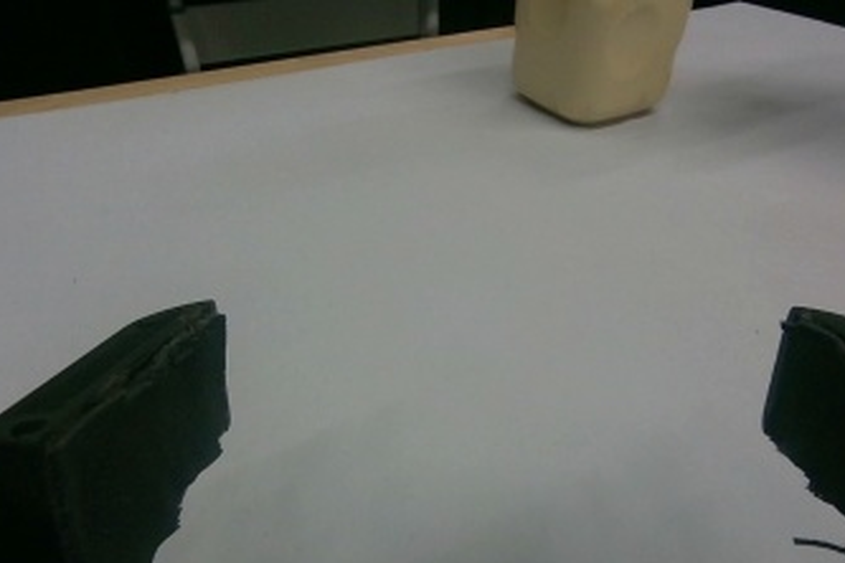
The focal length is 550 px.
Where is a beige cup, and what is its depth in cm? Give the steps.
Pixel: (595, 44)
Opposite edges: (513, 62), (673, 62)
Apparent size = 673 − 513 = 160 px
Actual size ≈ 9.7 cm
Depth = focal length × actual size ÷ apparent size = 550 × 9.7 ÷ 160 = 33.3 cm
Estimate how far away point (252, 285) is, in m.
0.220
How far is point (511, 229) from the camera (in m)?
0.254
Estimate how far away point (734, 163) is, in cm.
30.8
